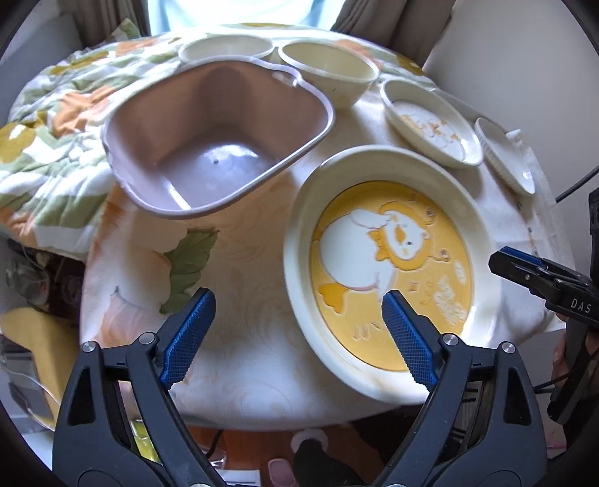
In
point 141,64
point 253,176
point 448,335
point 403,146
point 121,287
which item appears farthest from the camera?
point 141,64

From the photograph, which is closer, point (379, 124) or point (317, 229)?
point (317, 229)

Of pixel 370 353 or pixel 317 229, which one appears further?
pixel 317 229

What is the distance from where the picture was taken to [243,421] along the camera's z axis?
10.3 centimetres

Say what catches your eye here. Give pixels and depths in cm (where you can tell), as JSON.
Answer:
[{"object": "mauve plastic basin", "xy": [218, 134], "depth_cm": 19.2}, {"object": "floral quilt", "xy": [49, 124]}]

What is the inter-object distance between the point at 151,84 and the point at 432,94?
375 mm

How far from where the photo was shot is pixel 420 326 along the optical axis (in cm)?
7.7

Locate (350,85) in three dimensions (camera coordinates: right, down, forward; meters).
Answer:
(0.048, -0.139, 0.184)

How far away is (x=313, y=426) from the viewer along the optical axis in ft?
0.36

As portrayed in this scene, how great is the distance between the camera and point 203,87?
166 millimetres

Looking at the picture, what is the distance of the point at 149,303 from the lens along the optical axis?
0.403 ft

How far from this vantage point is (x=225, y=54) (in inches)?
8.61

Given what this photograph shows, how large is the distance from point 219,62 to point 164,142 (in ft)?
0.29

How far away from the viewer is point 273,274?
0.488ft

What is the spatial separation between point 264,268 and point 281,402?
0.291 ft

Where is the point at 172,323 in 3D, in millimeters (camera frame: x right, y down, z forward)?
(-50, 36, 76)

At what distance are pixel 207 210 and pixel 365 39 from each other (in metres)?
1.38

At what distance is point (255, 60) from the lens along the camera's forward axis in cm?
16.1
